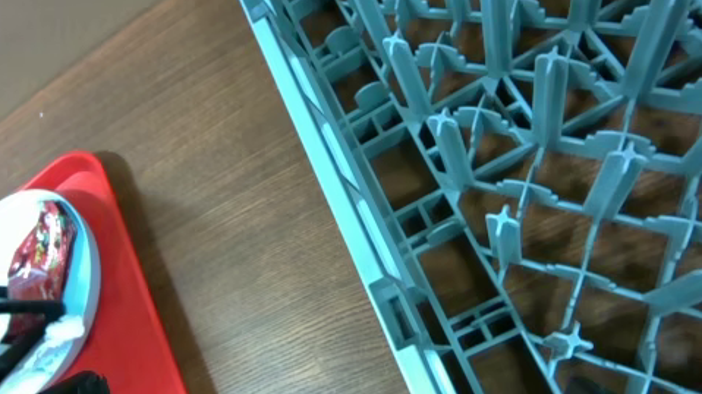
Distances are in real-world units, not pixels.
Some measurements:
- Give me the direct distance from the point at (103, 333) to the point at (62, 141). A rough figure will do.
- 200 mm
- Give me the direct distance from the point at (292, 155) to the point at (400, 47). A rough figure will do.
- 139 mm
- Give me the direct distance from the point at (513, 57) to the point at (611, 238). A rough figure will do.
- 124 mm
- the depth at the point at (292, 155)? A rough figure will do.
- 350 mm
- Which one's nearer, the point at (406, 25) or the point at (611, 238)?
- the point at (611, 238)
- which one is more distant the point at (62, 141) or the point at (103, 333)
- the point at (62, 141)
